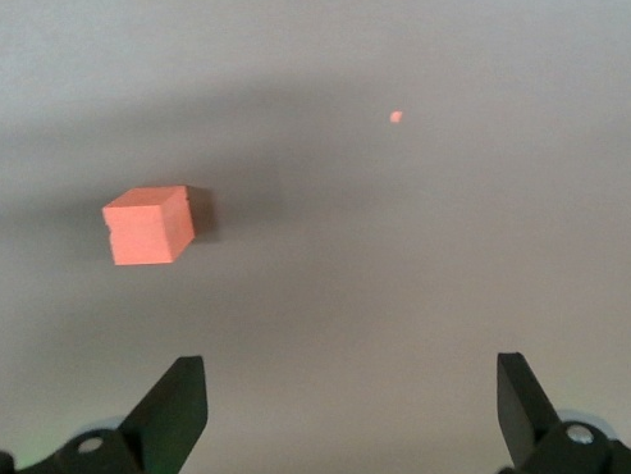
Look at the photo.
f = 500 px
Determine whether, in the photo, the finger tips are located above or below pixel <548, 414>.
Above.
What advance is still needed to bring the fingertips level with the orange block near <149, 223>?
0.314 m.
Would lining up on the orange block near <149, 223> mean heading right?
no
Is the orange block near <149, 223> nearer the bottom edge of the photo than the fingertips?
No.
